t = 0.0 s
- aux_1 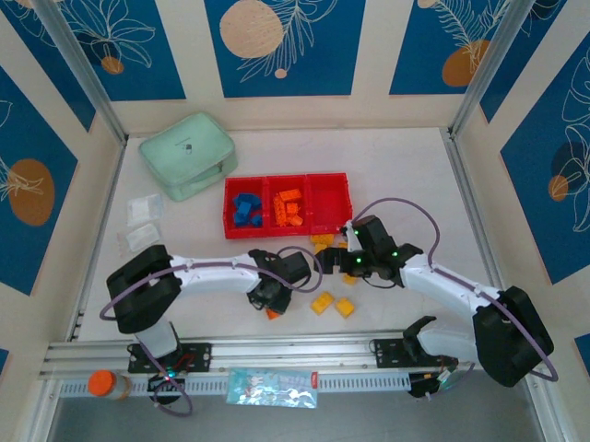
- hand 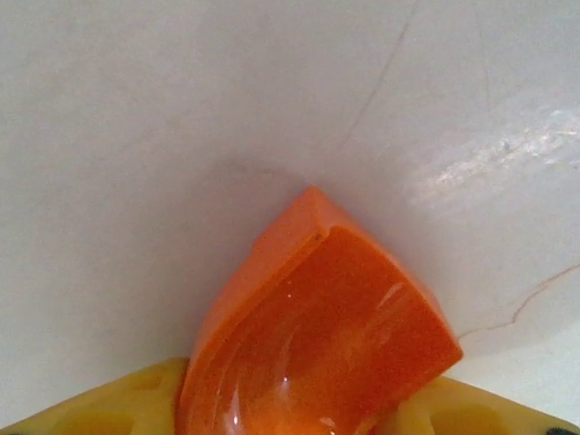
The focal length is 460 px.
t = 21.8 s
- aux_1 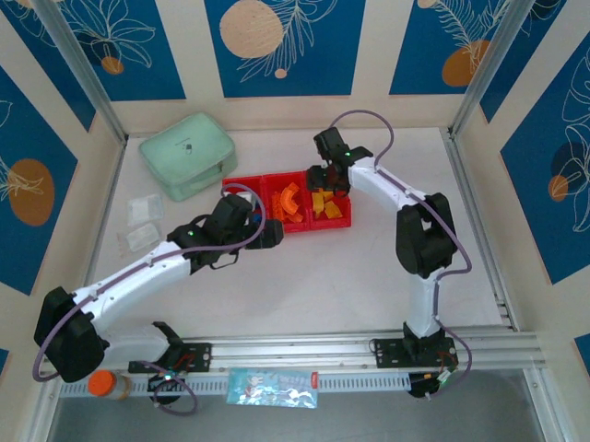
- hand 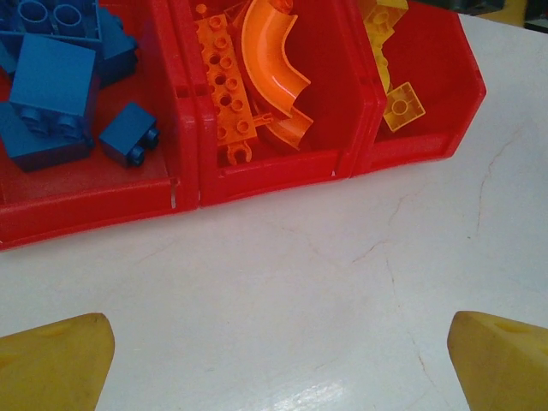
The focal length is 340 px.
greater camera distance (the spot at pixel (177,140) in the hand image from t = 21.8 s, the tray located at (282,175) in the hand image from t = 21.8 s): tray located at (282,175) in the hand image from t = 21.8 s
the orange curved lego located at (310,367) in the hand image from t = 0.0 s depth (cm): 7.3
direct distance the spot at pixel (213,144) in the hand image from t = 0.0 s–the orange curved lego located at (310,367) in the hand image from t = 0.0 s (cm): 4.1
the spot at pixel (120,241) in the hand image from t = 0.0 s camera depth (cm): 8.5
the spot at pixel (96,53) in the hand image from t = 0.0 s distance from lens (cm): 7.2
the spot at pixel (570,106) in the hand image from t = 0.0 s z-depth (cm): 7.8
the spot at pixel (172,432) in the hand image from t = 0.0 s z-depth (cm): 6.8
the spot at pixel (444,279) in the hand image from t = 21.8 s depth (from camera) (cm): 32.0
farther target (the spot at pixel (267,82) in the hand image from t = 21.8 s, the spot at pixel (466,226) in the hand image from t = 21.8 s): spot at pixel (466,226) in the hand image from t = 21.8 s
